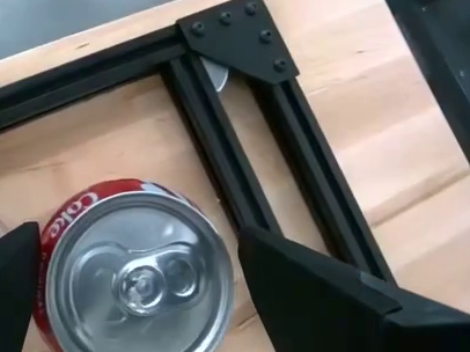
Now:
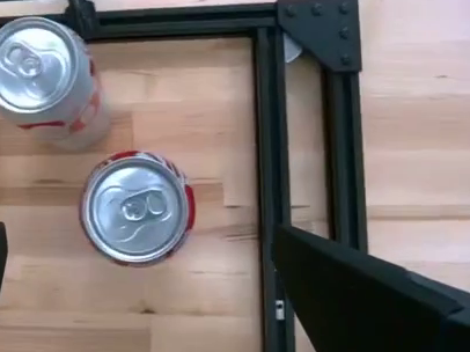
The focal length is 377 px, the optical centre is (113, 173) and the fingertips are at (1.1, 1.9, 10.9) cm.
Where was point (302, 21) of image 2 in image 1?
[215, 37]
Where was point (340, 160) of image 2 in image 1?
[318, 176]
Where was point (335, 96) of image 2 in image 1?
[283, 109]
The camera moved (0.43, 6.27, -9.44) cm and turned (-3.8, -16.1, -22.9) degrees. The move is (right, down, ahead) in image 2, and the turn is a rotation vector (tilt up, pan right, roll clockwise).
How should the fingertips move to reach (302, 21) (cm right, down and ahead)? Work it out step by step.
In image 1: (215, 37)
Lens distortion: small
Corrected for the turn = (215, 37) rotated by (3.8, 16.1, 22.9) degrees = (405, 69)
Disparity in x = 405 - 302 = 103 px
Pixels from centre = 405 - 113 = 292 px
Depth = (focal length * move right - pixels from centre * move ahead) / disparity = (377 * 0.43 - 292 * (-9.44)) / 103 = (162.11 - (-2756.48)) / 103 = 2918.59 / 103 = 28.3 cm
Right of the camera = (x - centre x) * depth / focal length = (302 - 113) * 28.3 / 377 = 14.2 cm
Down from the camera = (y - centre y) * depth / focal length = (21 - 173) * 28.3 / 377 = -11.4 cm
From the fingertips = (right, down, depth) - fingertips = (14.2, -11.4, 28.3) - (1.1, 1.9, 10.9) = (13.1, -13.3, 17.4) cm
If I closed now, would that point be between the fingertips? no
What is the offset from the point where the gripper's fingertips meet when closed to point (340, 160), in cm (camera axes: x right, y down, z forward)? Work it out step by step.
In image 1: (318, 176)
Lens distortion: small
Corrected for the turn = (318, 176) rotated by (3.8, 16.1, 22.9) degrees = (462, 271)
Disparity in x = 462 - 340 = 122 px
Pixels from centre = 462 - 113 = 349 px
Depth = (focal length * move right - pixels from centre * move ahead) / disparity = (377 * 0.43 - 349 * (-9.44)) / 122 = (162.11 - (-3294.56)) / 122 = 3456.67 / 122 = 28.3 cm
Right of the camera ~ 17.2 cm
Down from the camera ~ -1.0 cm
From the fingertips = (right, down, depth) - fingertips = (17.2, -1.0, 28.3) - (1.1, 1.9, 10.9) = (16.1, -2.9, 17.4) cm
If I closed now, would that point be between the fingertips? no
